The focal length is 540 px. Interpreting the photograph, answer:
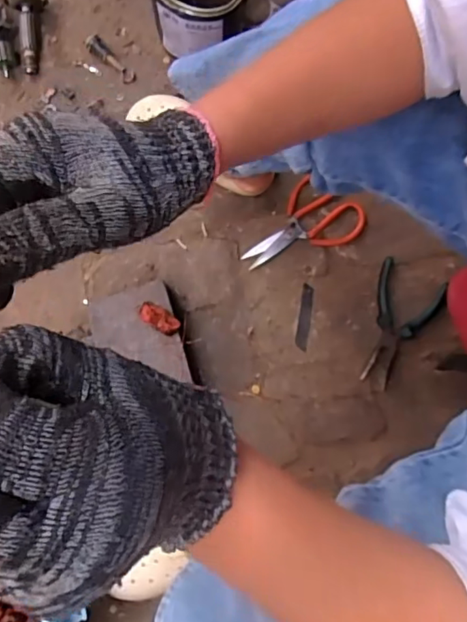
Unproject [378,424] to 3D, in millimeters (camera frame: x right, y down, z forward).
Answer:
(197, 146, 829)

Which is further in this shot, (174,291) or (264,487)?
(174,291)

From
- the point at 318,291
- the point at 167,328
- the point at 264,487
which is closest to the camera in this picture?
the point at 264,487

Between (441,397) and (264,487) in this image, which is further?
(441,397)

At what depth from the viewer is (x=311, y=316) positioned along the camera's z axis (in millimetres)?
847

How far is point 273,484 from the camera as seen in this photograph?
26.8 centimetres

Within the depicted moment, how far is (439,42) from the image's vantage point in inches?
12.19

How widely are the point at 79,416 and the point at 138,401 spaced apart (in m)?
0.033

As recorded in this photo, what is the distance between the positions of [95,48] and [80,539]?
32.49 inches

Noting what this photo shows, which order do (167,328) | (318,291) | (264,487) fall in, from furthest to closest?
(318,291), (167,328), (264,487)

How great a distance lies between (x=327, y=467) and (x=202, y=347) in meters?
0.236

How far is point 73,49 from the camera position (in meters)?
0.831

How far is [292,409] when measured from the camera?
0.816 meters

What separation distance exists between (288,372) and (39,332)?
646 millimetres

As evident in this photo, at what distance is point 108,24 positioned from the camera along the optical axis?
0.829 meters

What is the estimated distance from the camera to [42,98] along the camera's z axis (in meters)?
0.820

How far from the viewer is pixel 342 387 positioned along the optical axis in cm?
83.0

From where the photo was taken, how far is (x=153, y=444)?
0.197 m

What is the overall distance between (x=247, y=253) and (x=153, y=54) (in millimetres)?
378

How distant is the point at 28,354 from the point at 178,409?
0.209ft

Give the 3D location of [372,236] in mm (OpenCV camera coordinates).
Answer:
(212, -123, 852)

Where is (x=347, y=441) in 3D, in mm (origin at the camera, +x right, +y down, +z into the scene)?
(153, 168, 828)
